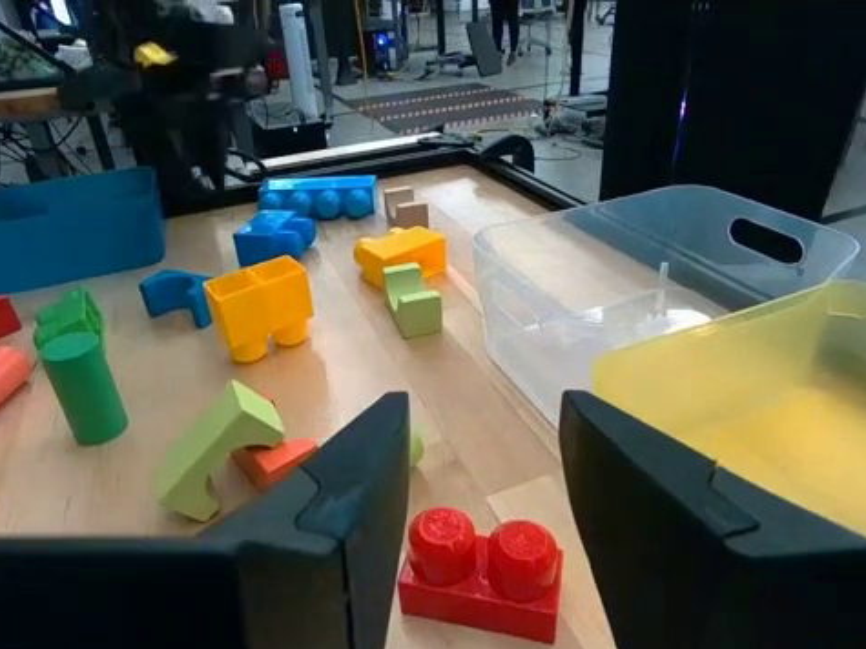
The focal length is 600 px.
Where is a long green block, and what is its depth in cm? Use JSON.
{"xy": [239, 422], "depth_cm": 27.7}
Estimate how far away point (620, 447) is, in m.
0.08
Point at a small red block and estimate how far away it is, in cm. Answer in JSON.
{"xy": [265, 463], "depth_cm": 28.6}
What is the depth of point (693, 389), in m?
0.33
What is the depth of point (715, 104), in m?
1.99
